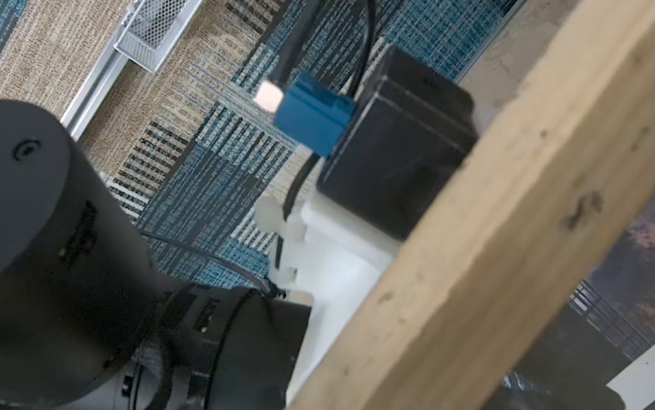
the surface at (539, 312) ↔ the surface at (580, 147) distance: 1 inch
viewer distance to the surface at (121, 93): 25 inches
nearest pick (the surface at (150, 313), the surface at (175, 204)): the surface at (150, 313)
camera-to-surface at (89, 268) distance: 4 inches
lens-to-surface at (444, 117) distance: 4 inches
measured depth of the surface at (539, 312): 3 inches
